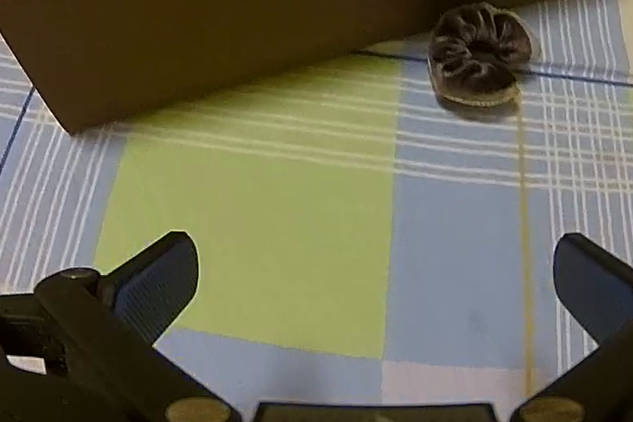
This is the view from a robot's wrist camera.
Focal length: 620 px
To turn away from the dark velvet scrunchie seen at [479, 45], should the wrist camera pan right or left? Format: JSON
=> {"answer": "left"}
From the camera's own point of view, is the dark velvet scrunchie seen at [479, 45] toward its right or left? Format: JSON
=> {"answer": "right"}
